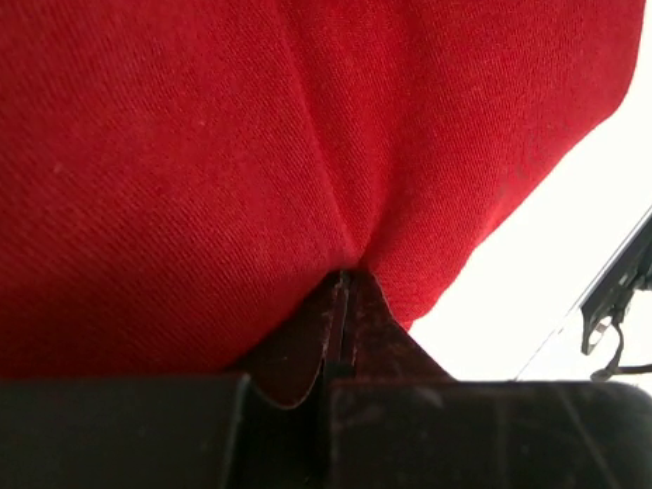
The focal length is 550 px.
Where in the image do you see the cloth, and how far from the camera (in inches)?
column 274, row 83, 4.1 in
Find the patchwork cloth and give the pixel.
No patchwork cloth visible.
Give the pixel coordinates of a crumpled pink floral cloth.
Not in the image.
